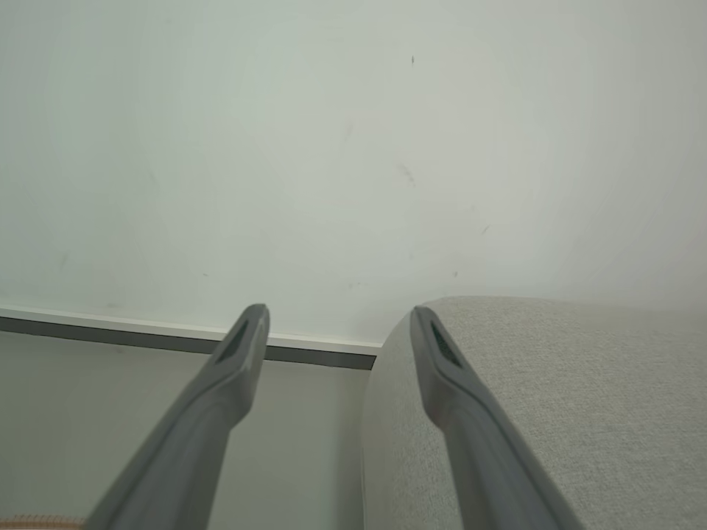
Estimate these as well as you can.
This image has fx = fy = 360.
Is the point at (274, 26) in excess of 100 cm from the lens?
No

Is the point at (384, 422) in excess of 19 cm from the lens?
Yes

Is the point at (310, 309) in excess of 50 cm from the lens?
Yes

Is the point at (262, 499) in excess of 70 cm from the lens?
No

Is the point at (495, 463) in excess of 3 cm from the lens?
Yes

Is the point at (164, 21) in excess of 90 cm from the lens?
No

